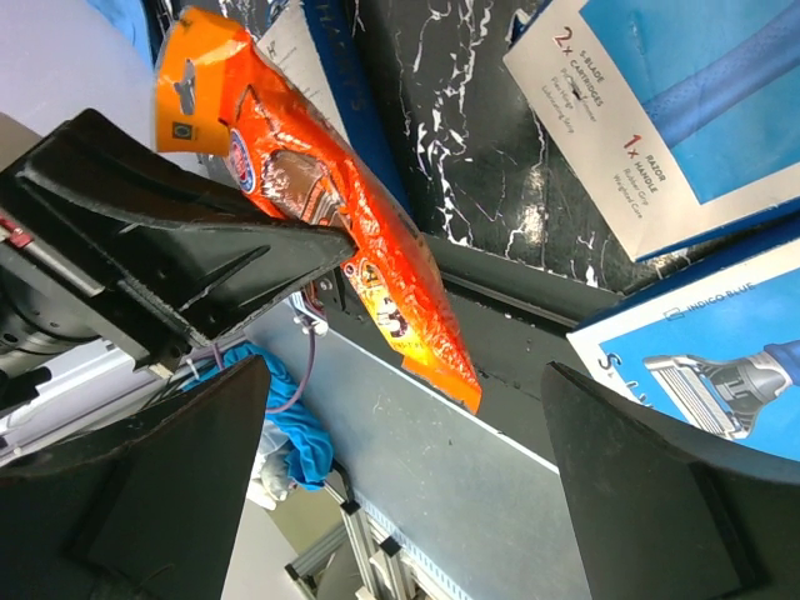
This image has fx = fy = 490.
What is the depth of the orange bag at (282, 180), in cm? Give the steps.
Physical size ≈ 17.5 cm
Opposite edges: (164, 47), (479, 401)
Size in the image = √((479 − 164)² + (401 − 47)²) = 474 px
Distance from the camera = focal length × physical size / size in the image = 490 × 17.5 / 474 = 18.1 cm
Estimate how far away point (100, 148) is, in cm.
18.8
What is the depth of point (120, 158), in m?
0.192
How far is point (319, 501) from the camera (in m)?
2.504
